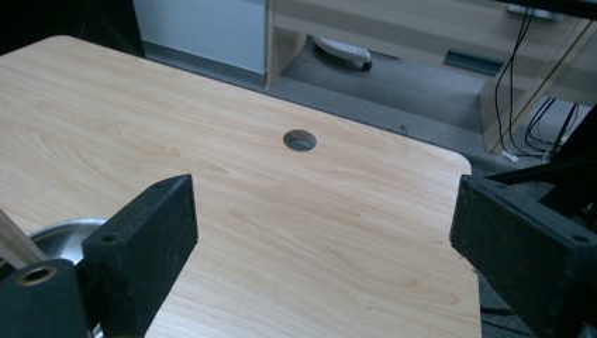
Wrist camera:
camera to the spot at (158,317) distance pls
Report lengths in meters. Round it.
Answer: Approx. 0.27 m
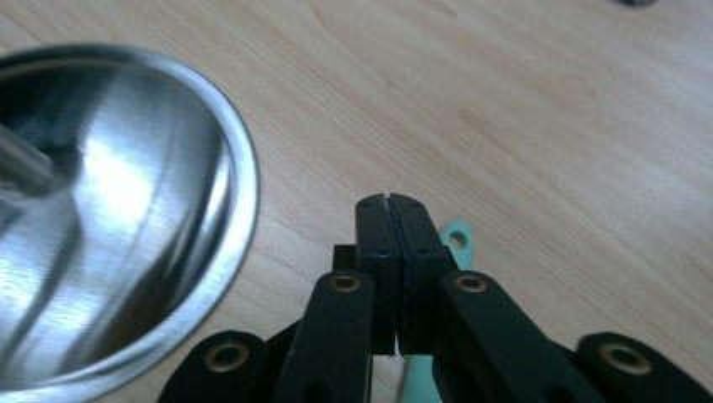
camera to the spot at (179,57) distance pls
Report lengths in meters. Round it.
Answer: Approx. 0.17 m
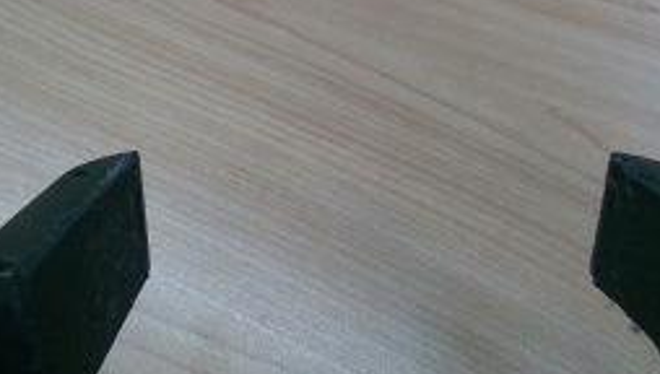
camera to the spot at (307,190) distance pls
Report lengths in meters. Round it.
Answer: Approx. 0.15 m
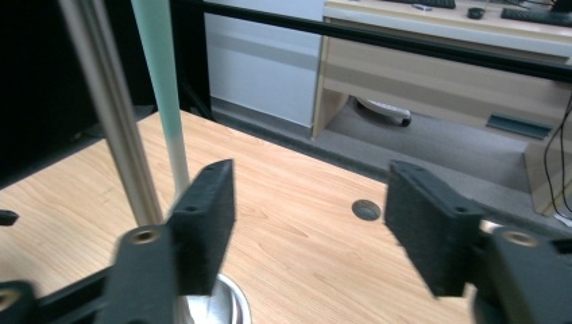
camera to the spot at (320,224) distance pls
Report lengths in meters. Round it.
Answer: Approx. 0.46 m
